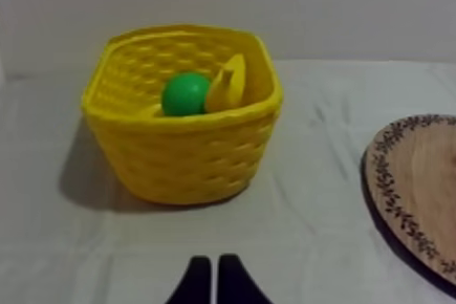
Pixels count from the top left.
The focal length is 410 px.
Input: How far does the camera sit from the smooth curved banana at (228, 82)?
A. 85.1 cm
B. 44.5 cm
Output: B
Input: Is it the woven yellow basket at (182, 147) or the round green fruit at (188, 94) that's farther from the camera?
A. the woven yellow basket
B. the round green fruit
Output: B
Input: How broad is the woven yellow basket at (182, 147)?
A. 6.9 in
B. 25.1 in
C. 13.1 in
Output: A
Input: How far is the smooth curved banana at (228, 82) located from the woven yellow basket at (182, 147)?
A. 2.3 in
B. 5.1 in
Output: B
